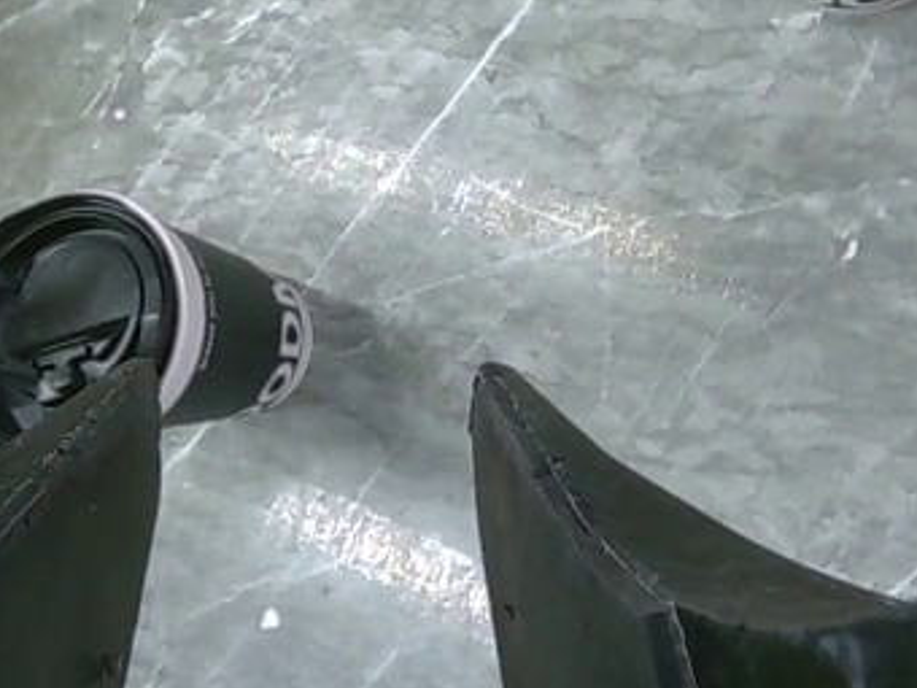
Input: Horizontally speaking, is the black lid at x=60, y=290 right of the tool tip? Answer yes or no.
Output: no
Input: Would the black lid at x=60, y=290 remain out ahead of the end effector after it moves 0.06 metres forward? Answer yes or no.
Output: yes
